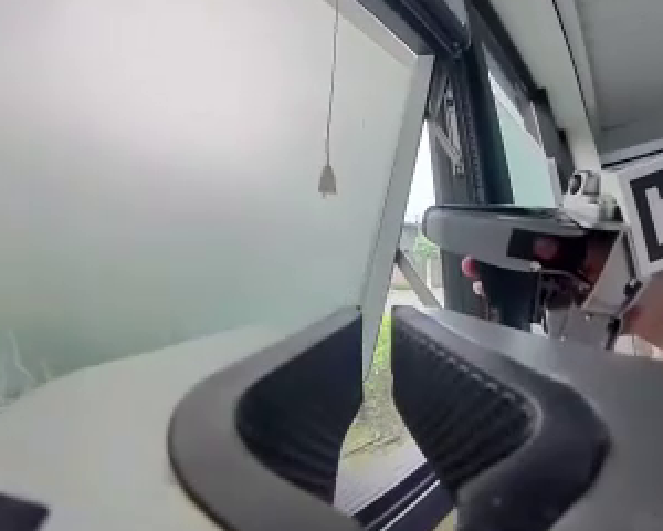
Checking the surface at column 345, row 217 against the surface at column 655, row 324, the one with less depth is the surface at column 655, row 324.
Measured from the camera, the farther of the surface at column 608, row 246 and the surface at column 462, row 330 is the surface at column 608, row 246.
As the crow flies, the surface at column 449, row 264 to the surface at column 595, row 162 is 301 cm.
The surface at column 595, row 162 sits 248 cm from the camera.
